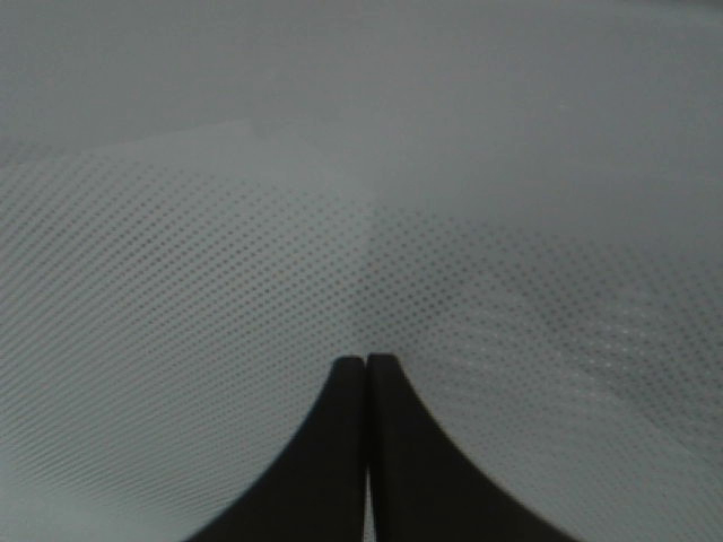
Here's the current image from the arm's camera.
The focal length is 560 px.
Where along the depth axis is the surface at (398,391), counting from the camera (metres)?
about 0.10 m
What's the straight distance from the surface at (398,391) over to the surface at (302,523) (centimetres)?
about 4 cm
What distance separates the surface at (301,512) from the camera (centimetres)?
about 7 cm
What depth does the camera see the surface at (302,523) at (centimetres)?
about 6 cm
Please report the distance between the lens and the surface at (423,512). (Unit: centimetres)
about 7 cm
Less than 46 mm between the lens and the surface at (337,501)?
no
